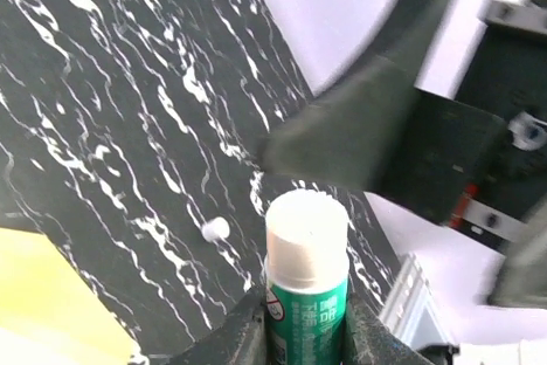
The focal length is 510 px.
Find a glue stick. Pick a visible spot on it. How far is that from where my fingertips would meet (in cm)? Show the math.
Where the fingertips would meet: at (305, 296), depth: about 14.9 cm
Glue stick: at (306, 266), depth: about 10.5 cm
Forward = object depth - fingertip depth = 10.5 - 14.9 = -4.4 cm
Right of the fingertips: about 0.1 cm
Down from the fingertips: about -1.2 cm
Distance = sqrt(forward^2 + right^2 + down^2) = sqrt((-4.4)^2 + 0.1^2 + (-1.2)^2) = 4.6 cm
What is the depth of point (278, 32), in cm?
74.9
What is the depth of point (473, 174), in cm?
20.3
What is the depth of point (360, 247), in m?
0.787
